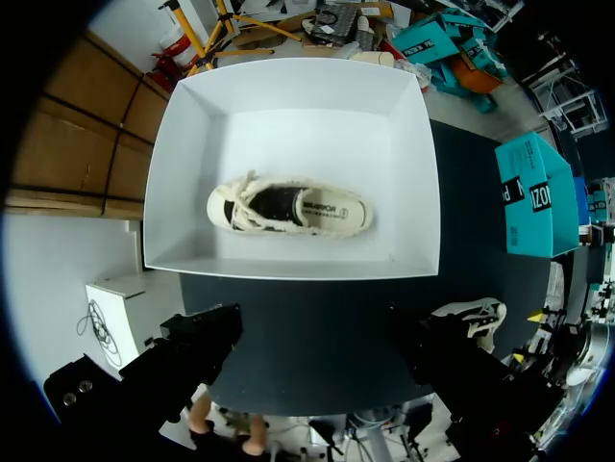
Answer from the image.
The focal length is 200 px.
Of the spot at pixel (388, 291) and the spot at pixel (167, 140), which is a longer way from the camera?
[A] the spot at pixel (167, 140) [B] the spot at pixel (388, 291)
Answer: B
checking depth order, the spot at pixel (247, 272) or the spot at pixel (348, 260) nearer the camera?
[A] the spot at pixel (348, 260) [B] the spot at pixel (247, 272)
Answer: B
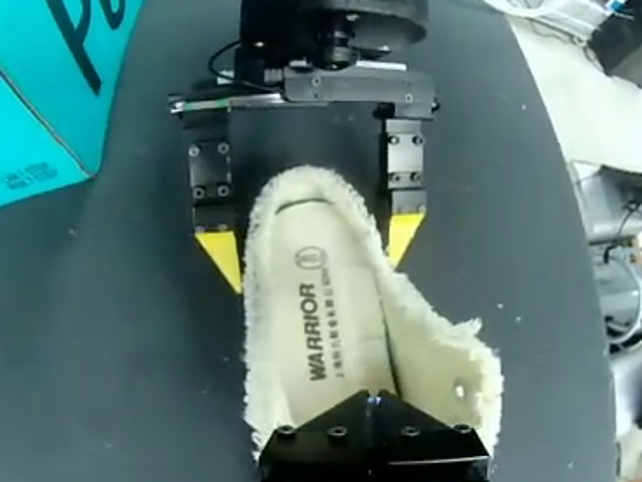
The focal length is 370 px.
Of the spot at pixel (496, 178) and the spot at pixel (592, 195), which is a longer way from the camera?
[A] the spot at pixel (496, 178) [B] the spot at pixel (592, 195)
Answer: B
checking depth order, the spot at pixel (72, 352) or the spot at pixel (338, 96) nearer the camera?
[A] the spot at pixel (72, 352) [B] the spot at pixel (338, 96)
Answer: B
